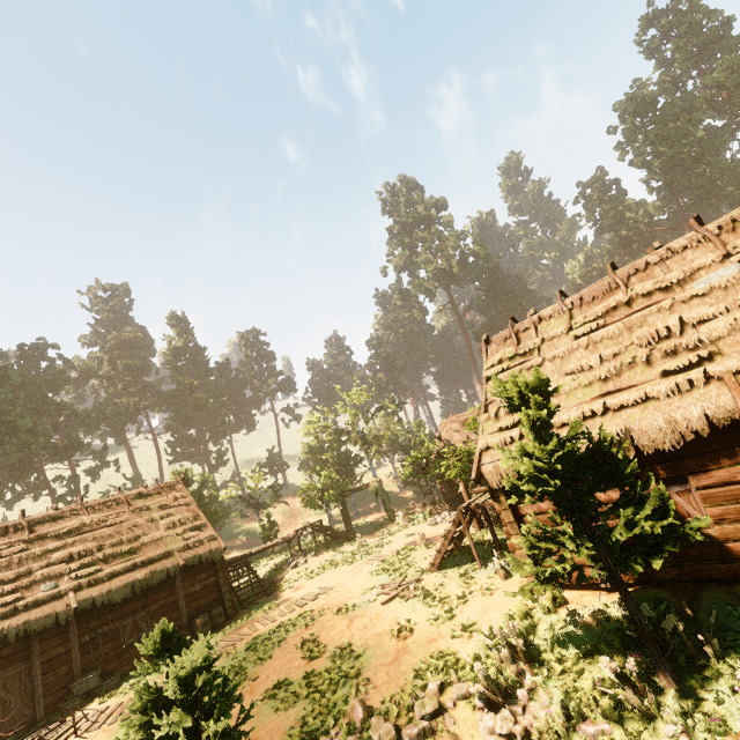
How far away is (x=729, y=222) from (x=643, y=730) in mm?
11853

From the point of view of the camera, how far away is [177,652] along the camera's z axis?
308 inches

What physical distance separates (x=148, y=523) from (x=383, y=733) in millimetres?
16808

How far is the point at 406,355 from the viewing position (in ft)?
250

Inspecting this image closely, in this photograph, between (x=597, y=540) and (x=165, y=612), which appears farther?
(x=165, y=612)

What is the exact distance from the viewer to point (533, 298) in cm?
6744

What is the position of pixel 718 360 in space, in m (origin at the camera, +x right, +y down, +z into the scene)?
(7.54, -0.21, 8.00)

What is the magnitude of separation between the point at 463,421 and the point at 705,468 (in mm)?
20944

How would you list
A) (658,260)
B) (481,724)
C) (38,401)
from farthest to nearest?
(38,401)
(658,260)
(481,724)

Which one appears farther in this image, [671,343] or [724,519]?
[671,343]

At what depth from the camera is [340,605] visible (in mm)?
15047

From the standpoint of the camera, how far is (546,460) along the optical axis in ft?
23.1

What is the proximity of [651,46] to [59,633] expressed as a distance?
94.5 m

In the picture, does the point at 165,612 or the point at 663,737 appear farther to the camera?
the point at 165,612

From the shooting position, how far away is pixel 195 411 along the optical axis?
186 ft

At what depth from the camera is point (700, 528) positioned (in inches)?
321

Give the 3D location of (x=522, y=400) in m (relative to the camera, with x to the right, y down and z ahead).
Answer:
(3.32, 0.67, 8.07)

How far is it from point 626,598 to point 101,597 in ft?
62.5

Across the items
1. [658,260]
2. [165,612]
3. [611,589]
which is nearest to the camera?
[611,589]

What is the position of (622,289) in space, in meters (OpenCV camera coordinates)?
(7.70, -2.45, 11.28)

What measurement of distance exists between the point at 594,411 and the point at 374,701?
29.5ft

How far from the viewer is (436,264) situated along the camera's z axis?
6141cm

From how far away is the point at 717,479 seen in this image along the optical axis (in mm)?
7820
